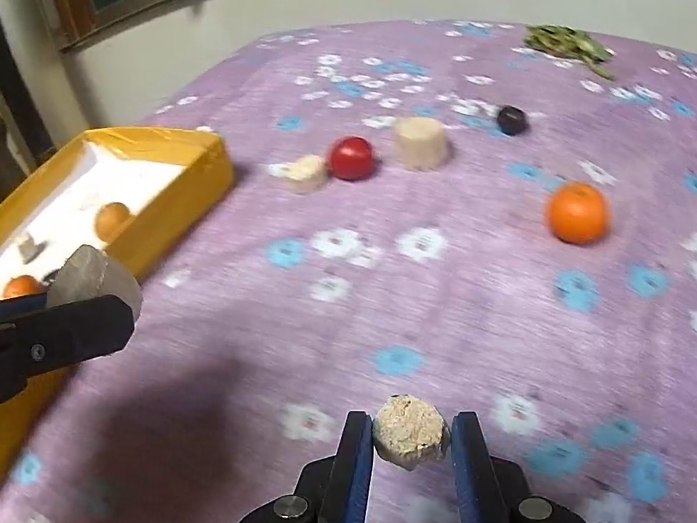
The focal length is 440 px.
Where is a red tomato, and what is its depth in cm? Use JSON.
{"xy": [352, 157], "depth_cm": 26.9}
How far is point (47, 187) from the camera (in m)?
0.317
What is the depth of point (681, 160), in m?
0.279
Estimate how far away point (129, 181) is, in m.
0.330
